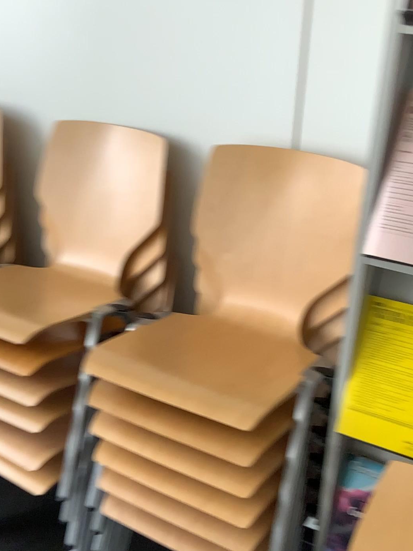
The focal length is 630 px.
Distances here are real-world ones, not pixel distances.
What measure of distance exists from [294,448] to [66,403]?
0.58 meters

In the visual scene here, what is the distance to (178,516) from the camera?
1.37m

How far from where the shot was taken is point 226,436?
1.20 meters

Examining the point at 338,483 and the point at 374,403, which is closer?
the point at 374,403

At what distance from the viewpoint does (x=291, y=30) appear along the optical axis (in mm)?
1458

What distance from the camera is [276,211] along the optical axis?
1514 millimetres

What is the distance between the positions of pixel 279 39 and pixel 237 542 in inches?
44.4

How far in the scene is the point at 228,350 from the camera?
1394 millimetres

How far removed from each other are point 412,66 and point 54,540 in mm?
1698

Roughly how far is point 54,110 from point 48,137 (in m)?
0.10

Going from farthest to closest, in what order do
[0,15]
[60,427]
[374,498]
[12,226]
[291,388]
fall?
[12,226], [0,15], [60,427], [291,388], [374,498]

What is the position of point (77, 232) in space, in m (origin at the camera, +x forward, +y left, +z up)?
(1.83, 0.37, 0.12)

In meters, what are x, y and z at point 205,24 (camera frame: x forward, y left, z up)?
(1.57, 0.00, 0.61)

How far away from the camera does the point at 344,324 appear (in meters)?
1.41

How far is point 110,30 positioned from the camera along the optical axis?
171 cm

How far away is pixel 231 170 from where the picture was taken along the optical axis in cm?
155

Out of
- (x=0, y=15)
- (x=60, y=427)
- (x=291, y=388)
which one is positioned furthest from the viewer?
(x=0, y=15)

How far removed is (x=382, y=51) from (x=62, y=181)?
1111 mm

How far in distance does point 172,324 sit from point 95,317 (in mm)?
203

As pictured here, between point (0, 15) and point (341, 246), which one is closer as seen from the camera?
point (341, 246)

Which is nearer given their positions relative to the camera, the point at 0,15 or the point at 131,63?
the point at 131,63

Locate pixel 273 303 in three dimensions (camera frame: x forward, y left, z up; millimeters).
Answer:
(1542, -164, -68)

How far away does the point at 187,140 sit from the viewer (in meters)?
1.67
